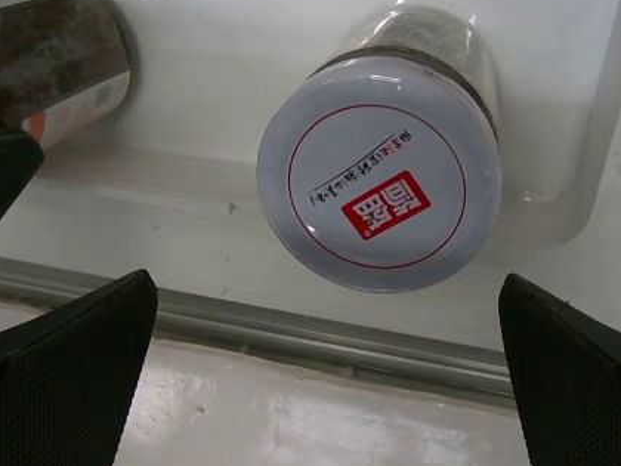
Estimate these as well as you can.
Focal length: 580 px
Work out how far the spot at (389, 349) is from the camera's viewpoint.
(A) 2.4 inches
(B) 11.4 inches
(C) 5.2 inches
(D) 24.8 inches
(B) 11.4 inches
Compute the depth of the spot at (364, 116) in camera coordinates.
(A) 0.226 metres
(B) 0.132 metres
(B) 0.132 metres
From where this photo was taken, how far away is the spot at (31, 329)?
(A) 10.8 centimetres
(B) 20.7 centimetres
(A) 10.8 centimetres
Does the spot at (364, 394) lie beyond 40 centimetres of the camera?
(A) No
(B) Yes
(A) No
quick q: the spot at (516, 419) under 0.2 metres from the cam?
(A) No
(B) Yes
(A) No
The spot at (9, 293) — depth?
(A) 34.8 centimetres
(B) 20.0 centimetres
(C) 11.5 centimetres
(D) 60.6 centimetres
(A) 34.8 centimetres
